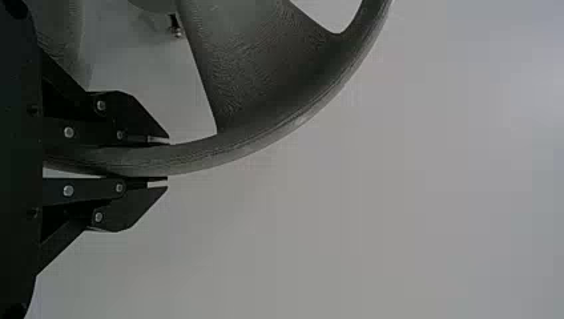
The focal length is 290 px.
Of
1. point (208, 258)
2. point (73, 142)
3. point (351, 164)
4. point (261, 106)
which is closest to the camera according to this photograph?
point (73, 142)

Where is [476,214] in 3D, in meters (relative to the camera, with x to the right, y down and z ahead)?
(0.181, 0.049, 0.266)

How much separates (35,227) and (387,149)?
0.246 meters

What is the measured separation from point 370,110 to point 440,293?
0.173 meters

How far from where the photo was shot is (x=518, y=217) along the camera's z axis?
273mm

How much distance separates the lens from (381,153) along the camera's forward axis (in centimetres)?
25.8

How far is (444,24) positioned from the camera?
0.947 ft

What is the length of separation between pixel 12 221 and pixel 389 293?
0.253 metres

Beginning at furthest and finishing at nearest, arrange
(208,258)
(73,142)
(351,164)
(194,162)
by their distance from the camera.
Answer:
(351,164) > (208,258) > (194,162) > (73,142)

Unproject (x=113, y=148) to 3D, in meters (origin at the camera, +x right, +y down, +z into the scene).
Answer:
(-0.071, -0.006, 0.119)

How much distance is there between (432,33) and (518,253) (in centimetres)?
22.7

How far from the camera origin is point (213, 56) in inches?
6.02

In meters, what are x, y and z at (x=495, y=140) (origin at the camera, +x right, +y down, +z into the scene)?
(0.209, -0.022, 0.280)

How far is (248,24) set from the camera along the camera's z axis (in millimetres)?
157

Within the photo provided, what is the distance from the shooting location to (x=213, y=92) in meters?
0.152

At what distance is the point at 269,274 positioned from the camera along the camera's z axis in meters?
0.229

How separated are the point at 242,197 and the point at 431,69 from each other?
219 millimetres

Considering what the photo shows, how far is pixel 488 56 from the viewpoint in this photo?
29.3 centimetres

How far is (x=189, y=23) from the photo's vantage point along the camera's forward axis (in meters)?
0.152

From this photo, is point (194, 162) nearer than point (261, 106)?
Yes

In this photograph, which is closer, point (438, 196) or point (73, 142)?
point (73, 142)

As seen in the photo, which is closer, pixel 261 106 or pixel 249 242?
pixel 261 106

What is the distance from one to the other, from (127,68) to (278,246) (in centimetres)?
19.0
